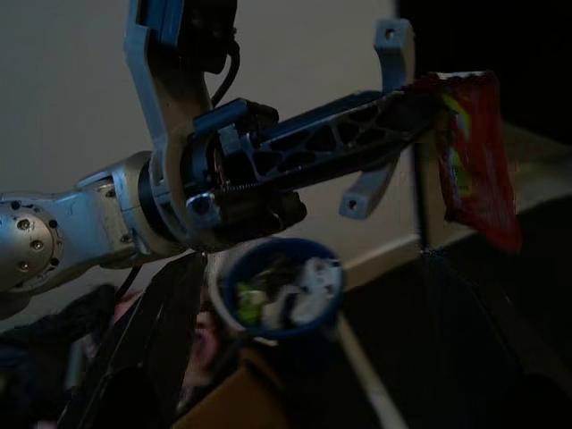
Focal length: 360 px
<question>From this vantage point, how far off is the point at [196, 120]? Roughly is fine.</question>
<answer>around 0.15 meters</answer>
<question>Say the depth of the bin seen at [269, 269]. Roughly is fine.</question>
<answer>around 0.89 meters</answer>
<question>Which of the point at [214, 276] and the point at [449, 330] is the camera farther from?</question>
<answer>the point at [214, 276]</answer>
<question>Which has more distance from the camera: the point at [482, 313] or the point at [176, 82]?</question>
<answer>the point at [176, 82]</answer>
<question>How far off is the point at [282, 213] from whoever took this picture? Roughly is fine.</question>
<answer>around 0.16 meters</answer>
